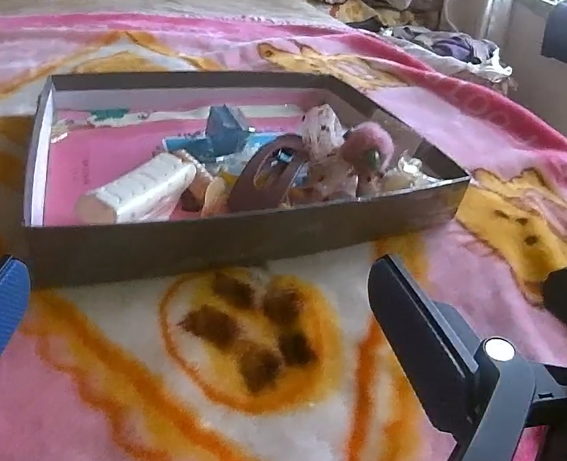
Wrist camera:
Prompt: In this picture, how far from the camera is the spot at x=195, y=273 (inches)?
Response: 8.8 in

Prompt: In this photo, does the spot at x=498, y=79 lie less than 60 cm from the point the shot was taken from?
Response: no

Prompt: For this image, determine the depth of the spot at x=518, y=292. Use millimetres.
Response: 263 mm

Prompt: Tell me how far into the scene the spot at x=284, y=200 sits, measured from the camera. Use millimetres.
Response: 261 mm

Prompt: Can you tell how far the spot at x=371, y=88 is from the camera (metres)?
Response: 0.541 m

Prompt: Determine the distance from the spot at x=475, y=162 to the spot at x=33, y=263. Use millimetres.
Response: 417 mm

